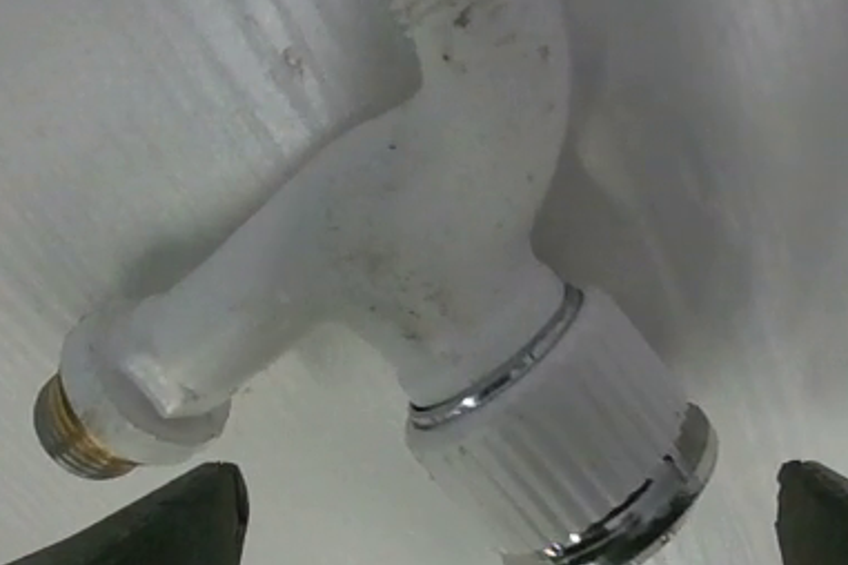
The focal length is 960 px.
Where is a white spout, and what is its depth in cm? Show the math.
Position in the image: (564, 437)
Opposite edges: (285, 185), (664, 541)
Size in the image = √((664 - 285)² + (541 - 185)²) = 520 px
Actual size ≈ 7.1 cm
Depth = focal length · actual size / size in the image = 960 · 7.1 / 520 = 13.1 cm
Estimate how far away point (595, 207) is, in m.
0.14
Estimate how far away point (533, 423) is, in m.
0.13
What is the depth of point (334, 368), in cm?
16.7
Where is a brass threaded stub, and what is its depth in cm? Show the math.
Position in the image: (79, 452)
Opposite edges: (38, 397), (110, 479)
Size in the image = √((110 - 38)² + (479 - 397)²) = 109 px
Actual size ≈ 1.7 cm
Depth = focal length · actual size / size in the image = 960 · 1.7 / 109 = 15.0 cm
